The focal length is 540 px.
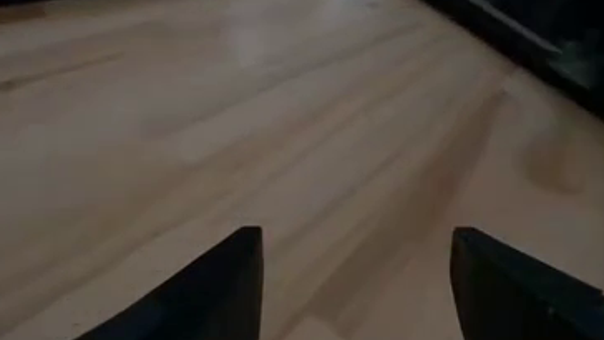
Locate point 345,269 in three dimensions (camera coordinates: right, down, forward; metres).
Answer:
(0.023, 0.051, 0.277)

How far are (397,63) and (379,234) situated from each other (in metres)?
0.25

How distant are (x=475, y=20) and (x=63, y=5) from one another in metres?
0.52

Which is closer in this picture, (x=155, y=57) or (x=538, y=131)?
(x=155, y=57)

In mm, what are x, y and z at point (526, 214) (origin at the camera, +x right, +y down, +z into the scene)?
(166, 33, 394)

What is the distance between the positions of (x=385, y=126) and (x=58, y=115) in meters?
0.23

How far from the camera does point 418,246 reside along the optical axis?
0.32 metres

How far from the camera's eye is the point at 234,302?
0.08 meters

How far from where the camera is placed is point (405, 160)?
38.1 centimetres

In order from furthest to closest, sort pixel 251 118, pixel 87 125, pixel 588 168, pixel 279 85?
1. pixel 588 168
2. pixel 279 85
3. pixel 251 118
4. pixel 87 125

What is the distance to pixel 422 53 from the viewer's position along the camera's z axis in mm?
553

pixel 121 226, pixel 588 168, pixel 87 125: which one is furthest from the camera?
pixel 588 168

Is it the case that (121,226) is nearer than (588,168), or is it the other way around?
(121,226)

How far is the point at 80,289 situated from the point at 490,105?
1.416ft

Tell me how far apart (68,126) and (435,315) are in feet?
0.69

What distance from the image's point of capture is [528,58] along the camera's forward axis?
0.67 m

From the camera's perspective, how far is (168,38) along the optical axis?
1.226ft

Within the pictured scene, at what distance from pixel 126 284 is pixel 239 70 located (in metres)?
0.20

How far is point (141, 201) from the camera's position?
256mm

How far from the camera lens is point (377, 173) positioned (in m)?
0.35

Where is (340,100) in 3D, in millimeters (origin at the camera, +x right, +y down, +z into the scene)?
(30, -53, 408)

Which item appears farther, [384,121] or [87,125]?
[384,121]

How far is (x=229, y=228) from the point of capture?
0.873 ft
